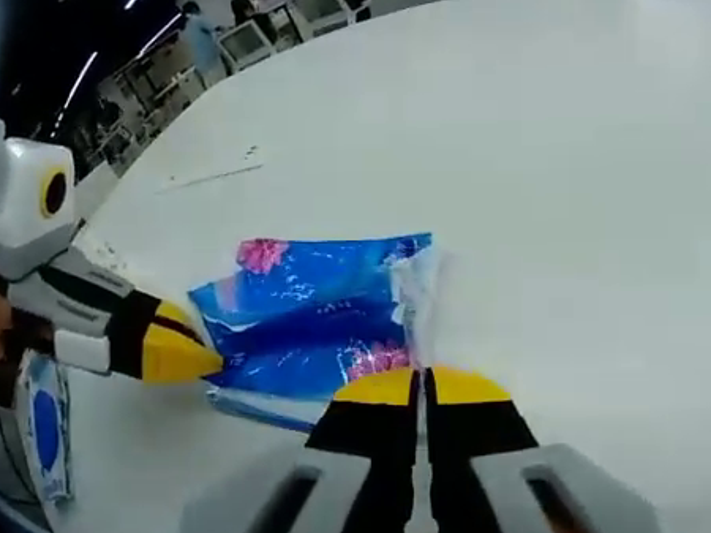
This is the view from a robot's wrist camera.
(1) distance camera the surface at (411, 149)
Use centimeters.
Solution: 23.6 centimeters.
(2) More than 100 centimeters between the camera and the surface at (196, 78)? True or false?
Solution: True.
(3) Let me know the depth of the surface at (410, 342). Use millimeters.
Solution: 137 millimeters.
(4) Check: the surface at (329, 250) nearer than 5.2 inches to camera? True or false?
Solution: False.
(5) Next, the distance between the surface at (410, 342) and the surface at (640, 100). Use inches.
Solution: 9.8 inches.
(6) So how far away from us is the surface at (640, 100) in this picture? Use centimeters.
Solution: 16.0 centimeters.
